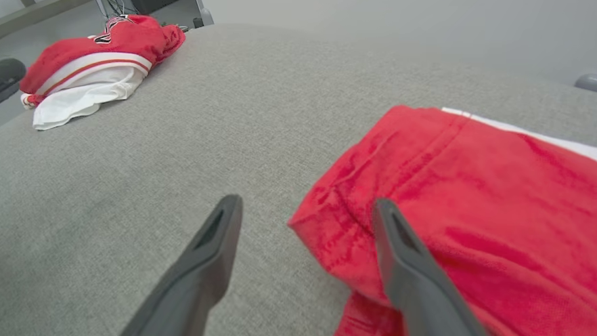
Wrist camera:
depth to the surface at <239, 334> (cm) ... 15
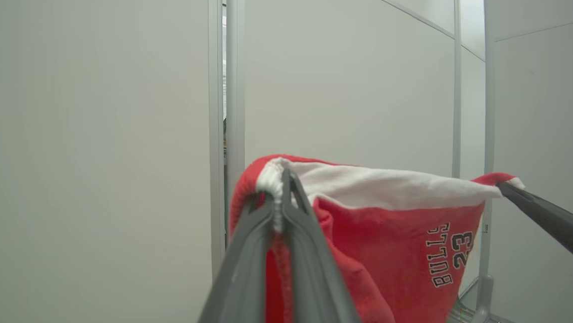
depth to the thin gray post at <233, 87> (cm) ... 50
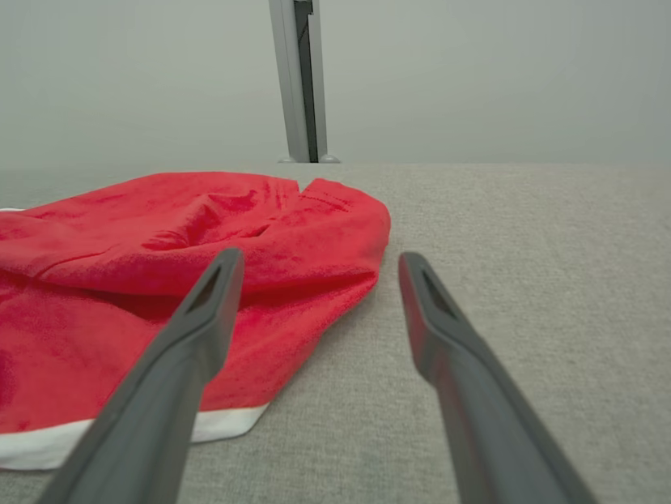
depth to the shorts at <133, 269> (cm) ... 20
